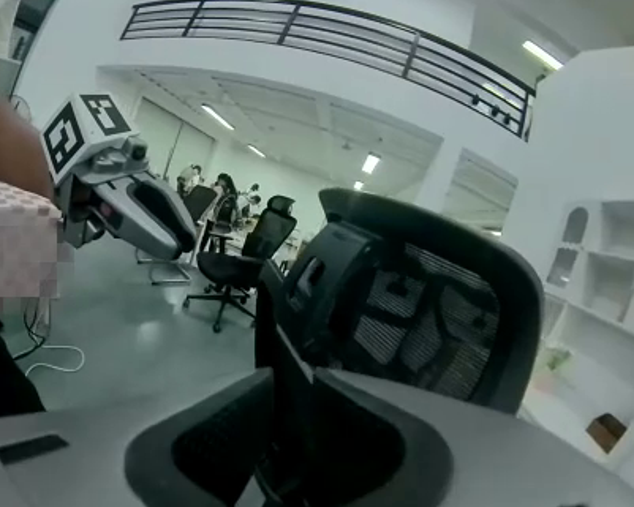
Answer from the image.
Given 5.4 m, is the point at 225,46 nearer the camera than that? Answer in JSON.
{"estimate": true}
I want to know how far the point at 286,214 is from the point at 113,289. Answer in m. Answer in JSON.
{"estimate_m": 1.63}
Is the gap between the camera and the point at 113,289 smaller than 0.88 m? Answer in JSON.
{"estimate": false}
